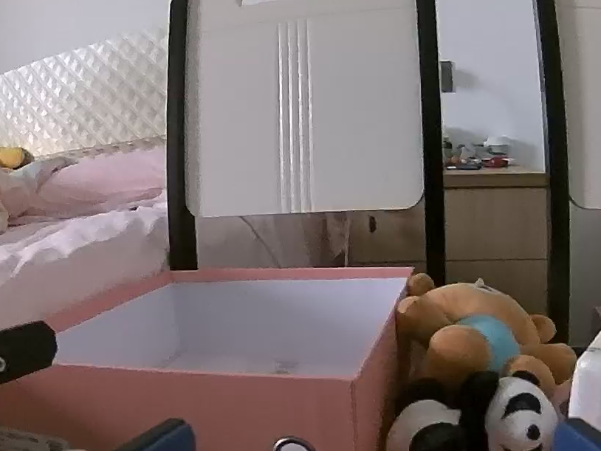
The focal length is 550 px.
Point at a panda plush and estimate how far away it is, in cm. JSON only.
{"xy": [497, 424], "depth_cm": 31.1}
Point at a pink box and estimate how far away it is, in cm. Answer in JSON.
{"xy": [263, 357], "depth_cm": 64.2}
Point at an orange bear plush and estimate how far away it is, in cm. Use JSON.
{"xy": [505, 337], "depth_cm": 41.2}
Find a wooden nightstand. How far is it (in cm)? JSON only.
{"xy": [497, 210], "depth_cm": 102.0}
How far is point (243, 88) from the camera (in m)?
0.610
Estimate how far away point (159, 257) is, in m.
0.644
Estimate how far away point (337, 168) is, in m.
0.604
